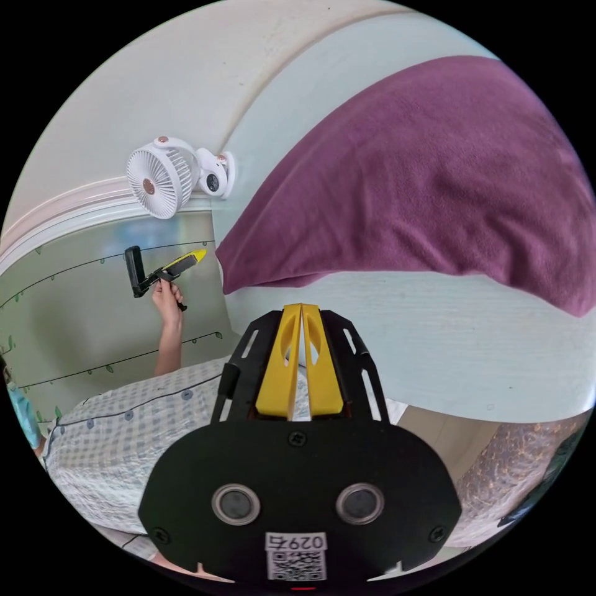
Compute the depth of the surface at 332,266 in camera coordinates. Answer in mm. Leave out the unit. 210
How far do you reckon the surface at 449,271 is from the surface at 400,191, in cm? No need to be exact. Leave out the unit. 8
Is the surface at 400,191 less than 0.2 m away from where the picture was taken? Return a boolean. True
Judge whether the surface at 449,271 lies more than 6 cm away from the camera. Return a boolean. True
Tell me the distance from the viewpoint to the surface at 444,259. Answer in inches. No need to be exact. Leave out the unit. 5
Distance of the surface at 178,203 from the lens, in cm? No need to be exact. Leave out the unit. 33
